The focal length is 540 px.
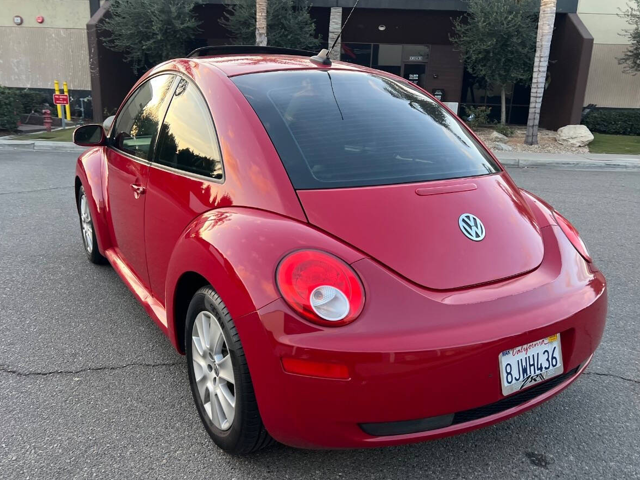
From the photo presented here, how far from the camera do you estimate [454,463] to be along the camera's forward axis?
2.22 metres

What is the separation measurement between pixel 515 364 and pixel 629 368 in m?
1.54

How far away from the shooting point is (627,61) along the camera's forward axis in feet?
59.4

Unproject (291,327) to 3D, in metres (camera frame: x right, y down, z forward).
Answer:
(-0.09, 0.29, 1.79)

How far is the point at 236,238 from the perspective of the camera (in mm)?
2028

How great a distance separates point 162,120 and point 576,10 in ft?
65.3

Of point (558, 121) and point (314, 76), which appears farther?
point (558, 121)

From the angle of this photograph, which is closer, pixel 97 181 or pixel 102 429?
pixel 102 429

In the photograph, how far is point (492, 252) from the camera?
212 centimetres

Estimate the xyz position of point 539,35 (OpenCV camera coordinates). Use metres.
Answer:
(5.43, -5.08, 13.55)

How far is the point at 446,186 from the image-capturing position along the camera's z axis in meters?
2.34

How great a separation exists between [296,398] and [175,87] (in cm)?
192

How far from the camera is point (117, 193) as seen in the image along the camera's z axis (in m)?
3.38

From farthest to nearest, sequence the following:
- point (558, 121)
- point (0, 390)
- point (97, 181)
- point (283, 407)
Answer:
point (558, 121) > point (97, 181) > point (0, 390) > point (283, 407)

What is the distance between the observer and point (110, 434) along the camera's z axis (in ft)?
7.79

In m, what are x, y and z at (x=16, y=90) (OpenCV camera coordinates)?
(-9.45, -4.65, 16.65)

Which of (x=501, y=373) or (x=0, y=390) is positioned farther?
(x=0, y=390)

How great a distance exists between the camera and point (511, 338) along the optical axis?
1867 millimetres

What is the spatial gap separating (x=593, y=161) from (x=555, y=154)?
129 cm

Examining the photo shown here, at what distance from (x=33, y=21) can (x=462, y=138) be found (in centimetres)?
2273

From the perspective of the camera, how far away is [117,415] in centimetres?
252

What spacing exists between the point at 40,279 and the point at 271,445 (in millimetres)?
2902

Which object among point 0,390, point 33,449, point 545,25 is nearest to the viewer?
point 33,449
